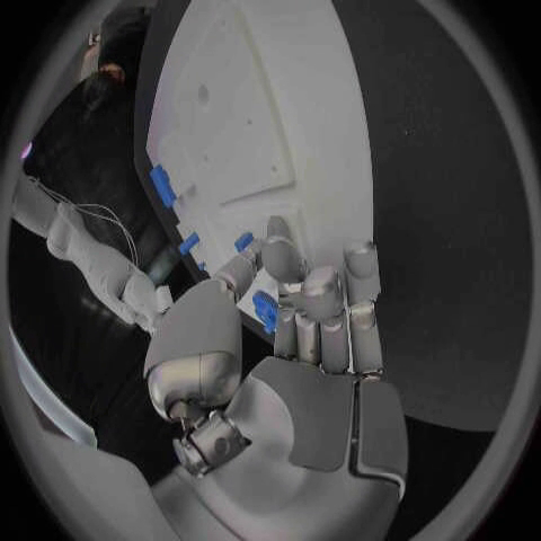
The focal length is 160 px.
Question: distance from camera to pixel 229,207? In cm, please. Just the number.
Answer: 16

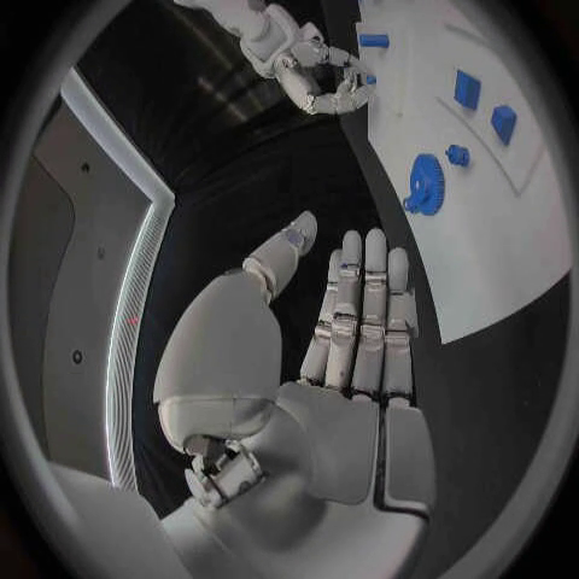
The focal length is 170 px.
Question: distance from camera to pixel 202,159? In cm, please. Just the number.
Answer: 111

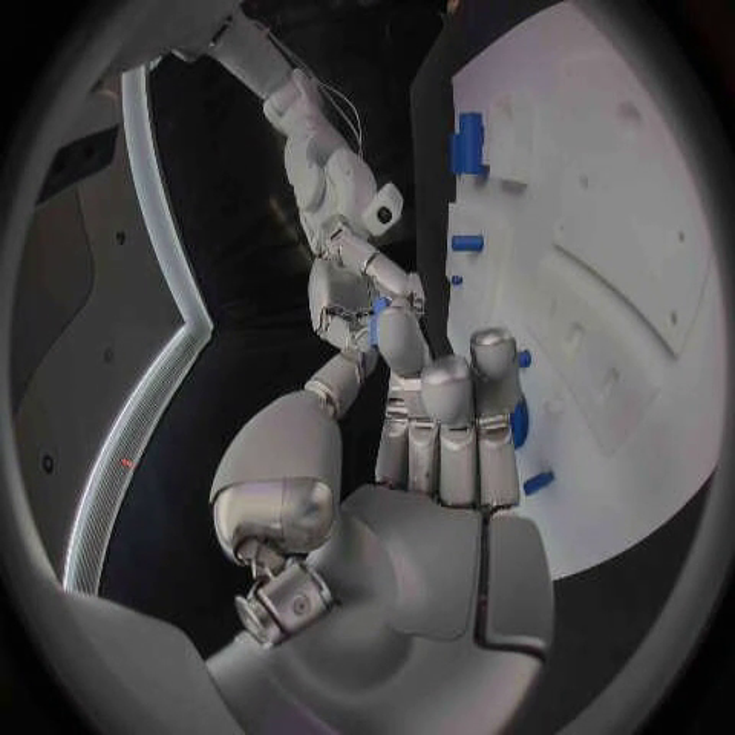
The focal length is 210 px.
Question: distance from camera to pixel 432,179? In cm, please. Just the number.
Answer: 38

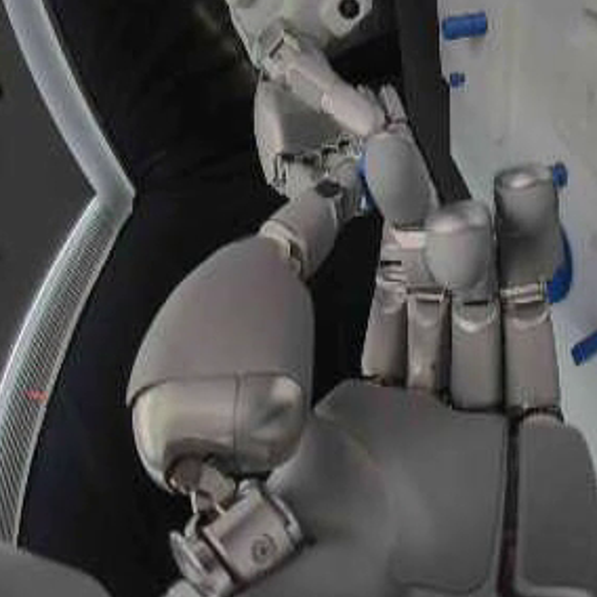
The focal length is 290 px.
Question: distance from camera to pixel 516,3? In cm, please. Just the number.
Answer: 11

